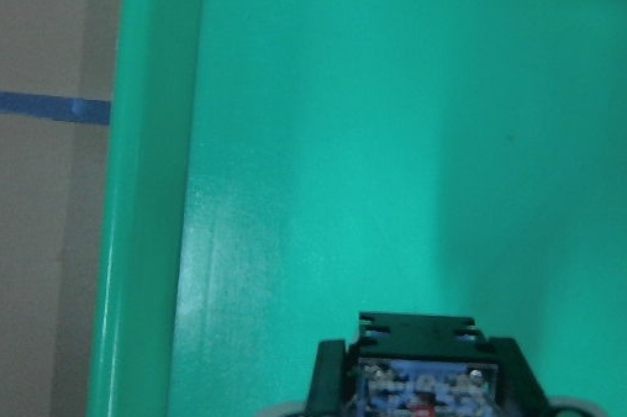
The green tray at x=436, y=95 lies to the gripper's right.
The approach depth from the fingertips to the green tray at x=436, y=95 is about 0.078 m.
